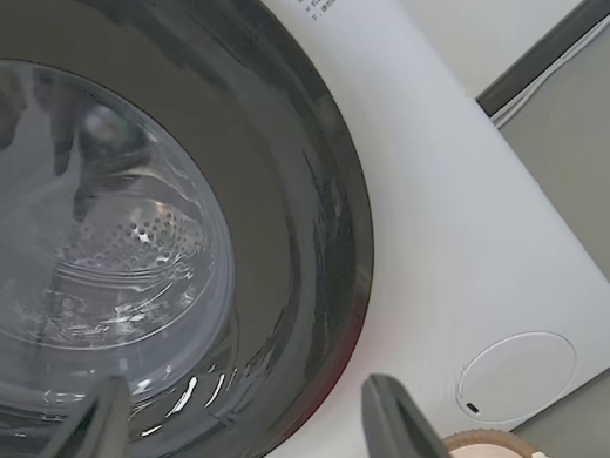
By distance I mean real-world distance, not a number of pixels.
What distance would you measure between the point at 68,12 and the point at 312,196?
180mm

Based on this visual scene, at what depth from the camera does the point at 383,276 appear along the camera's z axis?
1.493ft

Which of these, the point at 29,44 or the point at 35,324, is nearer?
the point at 29,44

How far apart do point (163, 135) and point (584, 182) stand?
0.548 meters

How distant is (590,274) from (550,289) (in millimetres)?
33

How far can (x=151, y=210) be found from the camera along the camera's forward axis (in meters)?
0.448

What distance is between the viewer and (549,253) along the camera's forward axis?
1.555 ft

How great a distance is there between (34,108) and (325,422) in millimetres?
357

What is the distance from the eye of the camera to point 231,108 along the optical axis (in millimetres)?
354

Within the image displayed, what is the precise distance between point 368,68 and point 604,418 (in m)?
0.401

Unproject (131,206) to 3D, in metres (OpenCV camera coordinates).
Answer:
(-0.135, -0.018, 0.445)

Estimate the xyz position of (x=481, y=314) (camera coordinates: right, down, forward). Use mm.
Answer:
(146, 72, 492)

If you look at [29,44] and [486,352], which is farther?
[486,352]

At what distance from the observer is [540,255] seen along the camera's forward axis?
0.474 m

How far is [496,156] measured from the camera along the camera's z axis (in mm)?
427

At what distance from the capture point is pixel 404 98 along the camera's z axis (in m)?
0.396

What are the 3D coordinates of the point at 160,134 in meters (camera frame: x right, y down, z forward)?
(-0.096, -0.063, 0.386)

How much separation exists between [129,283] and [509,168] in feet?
1.012

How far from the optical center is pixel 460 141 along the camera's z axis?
416 millimetres

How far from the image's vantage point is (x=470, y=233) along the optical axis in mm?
452
